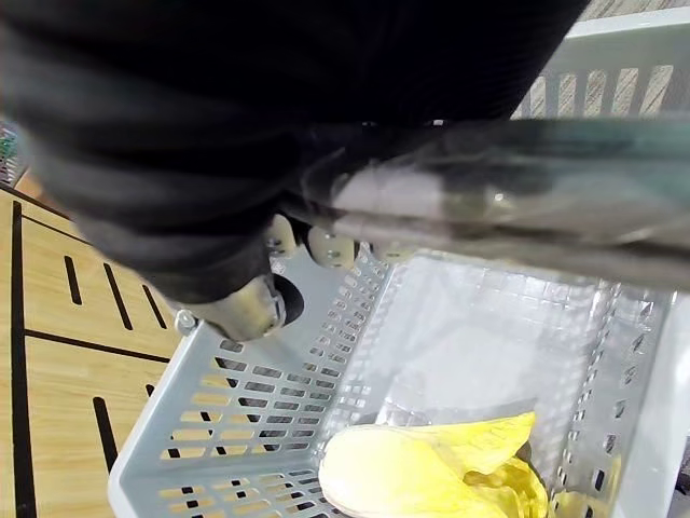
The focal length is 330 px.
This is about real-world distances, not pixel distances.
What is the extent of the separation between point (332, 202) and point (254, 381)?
0.806ft

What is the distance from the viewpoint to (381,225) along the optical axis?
0.064m

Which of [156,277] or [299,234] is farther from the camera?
[299,234]

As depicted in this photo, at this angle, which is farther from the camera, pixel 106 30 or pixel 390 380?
pixel 390 380

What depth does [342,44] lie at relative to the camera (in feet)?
0.165

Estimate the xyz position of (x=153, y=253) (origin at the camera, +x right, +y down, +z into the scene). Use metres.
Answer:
(-0.036, -0.004, 0.064)

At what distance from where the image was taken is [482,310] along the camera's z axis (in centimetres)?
34.0

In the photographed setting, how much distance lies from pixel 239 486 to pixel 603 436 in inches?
9.59

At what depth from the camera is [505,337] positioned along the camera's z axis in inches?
12.64

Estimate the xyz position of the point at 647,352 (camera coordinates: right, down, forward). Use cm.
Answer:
(13.0, 3.4, 13.4)

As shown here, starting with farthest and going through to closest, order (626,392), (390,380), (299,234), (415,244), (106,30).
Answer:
(390,380)
(626,392)
(299,234)
(415,244)
(106,30)

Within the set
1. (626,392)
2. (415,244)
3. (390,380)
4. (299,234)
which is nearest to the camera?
(415,244)

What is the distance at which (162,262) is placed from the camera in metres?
0.066

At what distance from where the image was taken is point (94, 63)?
40mm

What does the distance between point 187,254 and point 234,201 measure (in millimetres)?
15

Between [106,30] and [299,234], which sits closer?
[106,30]

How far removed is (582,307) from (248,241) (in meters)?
0.336

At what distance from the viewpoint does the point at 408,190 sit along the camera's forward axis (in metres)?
0.058

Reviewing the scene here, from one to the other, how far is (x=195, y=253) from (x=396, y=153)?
0.044 meters

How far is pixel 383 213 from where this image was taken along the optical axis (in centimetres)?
6.2

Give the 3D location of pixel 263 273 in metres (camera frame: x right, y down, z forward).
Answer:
(-0.020, 0.000, 0.087)

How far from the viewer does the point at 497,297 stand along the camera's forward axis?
13.30 inches
